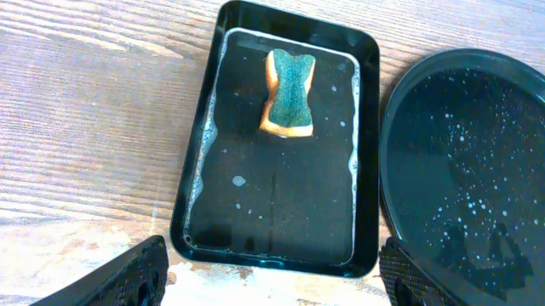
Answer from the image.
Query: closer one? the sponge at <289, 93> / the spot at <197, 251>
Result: spot at <197, 251>
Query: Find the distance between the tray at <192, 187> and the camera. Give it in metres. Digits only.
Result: 0.267
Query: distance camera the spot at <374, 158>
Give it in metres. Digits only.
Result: 0.293
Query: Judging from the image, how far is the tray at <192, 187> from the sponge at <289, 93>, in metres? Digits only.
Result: 0.137
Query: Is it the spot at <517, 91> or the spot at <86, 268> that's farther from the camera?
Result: spot at <517, 91>
